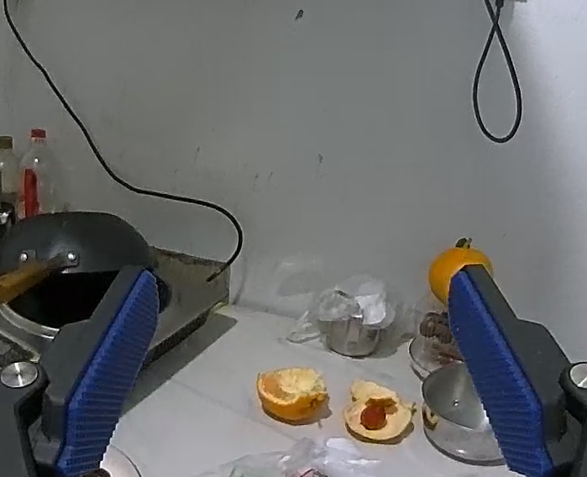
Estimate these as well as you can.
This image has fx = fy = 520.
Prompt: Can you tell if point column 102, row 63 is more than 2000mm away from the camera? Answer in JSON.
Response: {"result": false}

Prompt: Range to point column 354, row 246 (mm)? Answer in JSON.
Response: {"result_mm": 884}

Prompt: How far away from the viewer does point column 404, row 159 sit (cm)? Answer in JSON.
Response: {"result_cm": 82.1}

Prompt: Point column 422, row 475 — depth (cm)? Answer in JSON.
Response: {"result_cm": 56.1}

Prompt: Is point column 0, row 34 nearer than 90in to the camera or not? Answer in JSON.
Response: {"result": true}

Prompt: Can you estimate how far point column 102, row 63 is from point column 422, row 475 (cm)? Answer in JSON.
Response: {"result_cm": 89.7}

